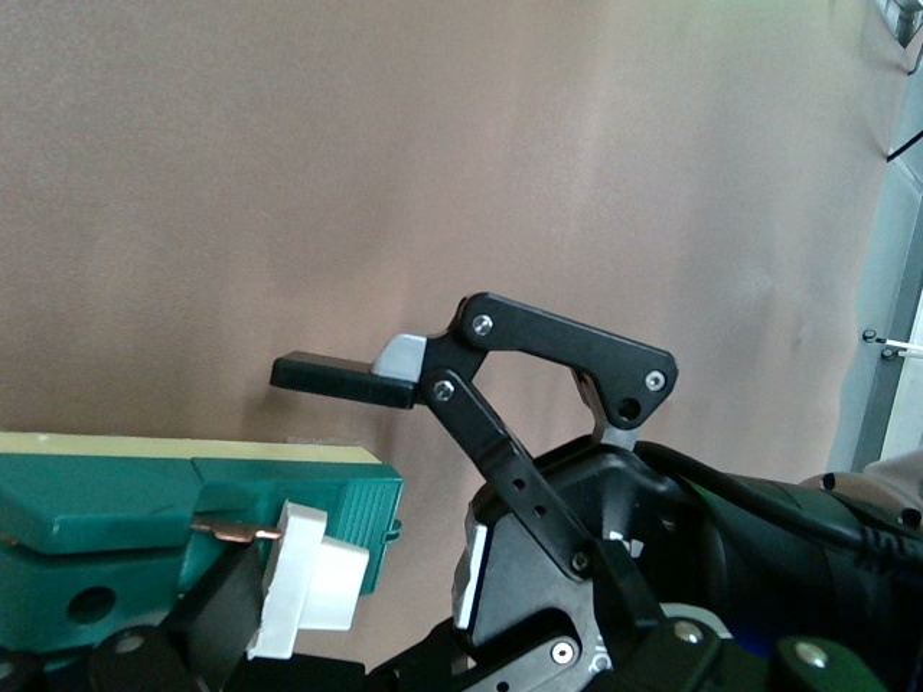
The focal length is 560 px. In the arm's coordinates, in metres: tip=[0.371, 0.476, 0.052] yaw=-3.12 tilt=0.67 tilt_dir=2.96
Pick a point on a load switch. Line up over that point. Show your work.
Load switch: at (173, 528)
Where the gripper would land: (428, 551)
Error right in the image ≈ -0.064 m
Error up in the image ≈ 0.032 m
Image right, in the arm's axes = (cos(yaw), sin(yaw)) = (cos(-3.12), sin(-3.12)) = (-1.000, -0.022)
Image up, in the arm's axes = (-sin(yaw), cos(yaw)) = (0.022, -1.000)
Move = error right × image right + error up × image up = -0.064 × (-1.000, -0.022) + 0.032 × (0.022, -1.000) = (0.065, -0.031) m
Goal = tip + move = (0.371, 0.476) + (0.065, -0.031) = (0.436, 0.445) m
Distance to move = √(0.065² + (-0.031)²) = 0.072 m
Lined up before moving (within 0.02 m)? 0.072 ≥ 0.02, so no
